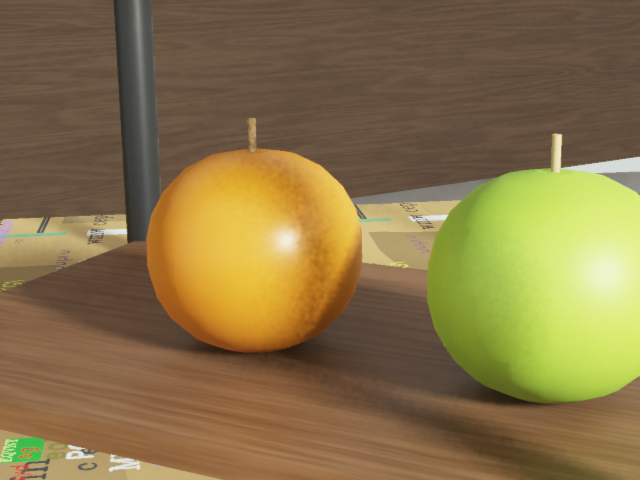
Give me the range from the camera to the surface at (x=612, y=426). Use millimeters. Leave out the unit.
287
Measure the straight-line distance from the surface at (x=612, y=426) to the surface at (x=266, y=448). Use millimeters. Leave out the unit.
91
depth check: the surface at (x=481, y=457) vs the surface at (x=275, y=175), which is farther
surface at (x=275, y=175)
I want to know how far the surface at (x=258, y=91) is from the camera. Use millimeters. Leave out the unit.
4207
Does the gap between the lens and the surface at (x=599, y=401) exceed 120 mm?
yep
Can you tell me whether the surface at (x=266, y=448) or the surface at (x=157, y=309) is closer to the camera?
surface at (x=266, y=448)
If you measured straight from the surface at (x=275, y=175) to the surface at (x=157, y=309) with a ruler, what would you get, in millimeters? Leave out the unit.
93
